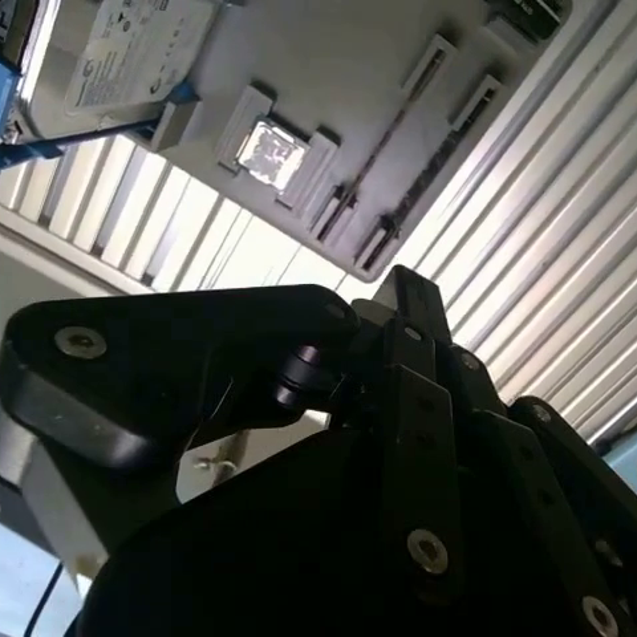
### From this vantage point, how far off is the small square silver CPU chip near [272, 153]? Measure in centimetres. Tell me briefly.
The small square silver CPU chip near [272, 153] appears at a camera distance of 32.7 cm.

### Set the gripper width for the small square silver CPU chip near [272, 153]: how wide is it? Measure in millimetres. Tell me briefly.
Edge to edge, the small square silver CPU chip near [272, 153] spans 35 mm.

